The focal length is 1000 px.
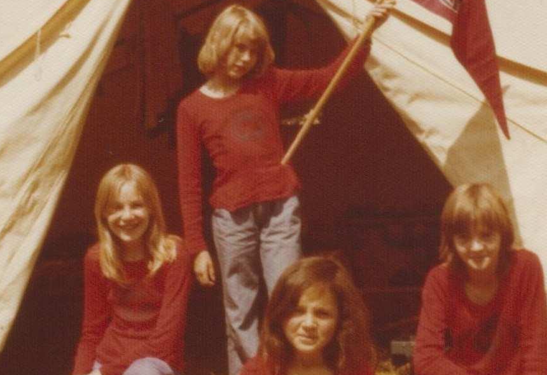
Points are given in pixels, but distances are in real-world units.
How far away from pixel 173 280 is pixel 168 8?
360 cm

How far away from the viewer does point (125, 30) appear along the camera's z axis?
6.80 metres

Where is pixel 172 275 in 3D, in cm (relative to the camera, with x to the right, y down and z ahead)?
(-38, 33, 368)

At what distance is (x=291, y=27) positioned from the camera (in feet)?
25.8

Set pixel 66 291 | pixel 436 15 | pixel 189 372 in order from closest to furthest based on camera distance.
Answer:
pixel 436 15
pixel 189 372
pixel 66 291

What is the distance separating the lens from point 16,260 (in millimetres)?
4187

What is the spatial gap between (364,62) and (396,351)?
129cm

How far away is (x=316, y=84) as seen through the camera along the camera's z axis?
4310 millimetres

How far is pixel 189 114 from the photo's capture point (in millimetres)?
4084

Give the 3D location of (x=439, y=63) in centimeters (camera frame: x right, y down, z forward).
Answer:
(70, -52, 436)

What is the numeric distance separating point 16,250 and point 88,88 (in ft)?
2.52

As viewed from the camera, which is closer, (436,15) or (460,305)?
(460,305)

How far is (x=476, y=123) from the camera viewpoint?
433 cm

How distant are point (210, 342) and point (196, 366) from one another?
54 centimetres

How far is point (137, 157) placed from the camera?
25.9ft

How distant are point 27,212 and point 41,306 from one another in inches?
108

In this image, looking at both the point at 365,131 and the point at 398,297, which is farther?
the point at 365,131

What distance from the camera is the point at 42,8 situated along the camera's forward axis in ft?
14.3

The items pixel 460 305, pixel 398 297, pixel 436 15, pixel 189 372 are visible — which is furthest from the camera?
pixel 398 297

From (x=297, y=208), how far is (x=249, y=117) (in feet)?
1.38

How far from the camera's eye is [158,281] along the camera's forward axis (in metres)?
3.73

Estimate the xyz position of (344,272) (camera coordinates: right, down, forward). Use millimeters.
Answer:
(201, 242, 2862)

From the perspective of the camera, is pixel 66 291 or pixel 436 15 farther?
pixel 66 291
